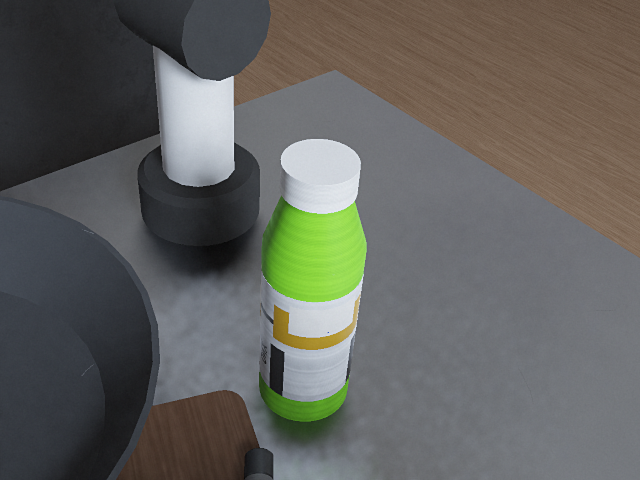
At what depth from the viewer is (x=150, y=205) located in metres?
0.435

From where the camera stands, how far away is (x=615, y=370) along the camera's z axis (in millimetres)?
396

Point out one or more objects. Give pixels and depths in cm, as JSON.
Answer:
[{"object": "bottle", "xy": [311, 281], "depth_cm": 30.2}]

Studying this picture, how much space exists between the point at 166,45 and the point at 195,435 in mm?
182

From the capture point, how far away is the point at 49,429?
0.341 m

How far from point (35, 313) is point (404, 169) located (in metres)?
0.251

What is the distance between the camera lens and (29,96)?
2.549 feet

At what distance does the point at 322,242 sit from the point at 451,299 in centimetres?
15.4

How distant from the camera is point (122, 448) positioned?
29.7 cm

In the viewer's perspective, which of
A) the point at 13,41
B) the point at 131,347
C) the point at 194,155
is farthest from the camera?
the point at 13,41

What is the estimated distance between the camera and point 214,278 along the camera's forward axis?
42.8cm

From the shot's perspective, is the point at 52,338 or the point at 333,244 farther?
the point at 52,338

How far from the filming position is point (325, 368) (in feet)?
1.108

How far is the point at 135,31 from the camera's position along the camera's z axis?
15.32 inches

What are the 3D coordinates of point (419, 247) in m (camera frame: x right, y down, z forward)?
(0.059, 0.004, 0.459)

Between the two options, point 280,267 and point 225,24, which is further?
point 225,24

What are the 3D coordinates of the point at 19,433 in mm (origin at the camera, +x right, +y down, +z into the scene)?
(-131, 84, 339)

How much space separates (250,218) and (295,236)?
6.30 inches
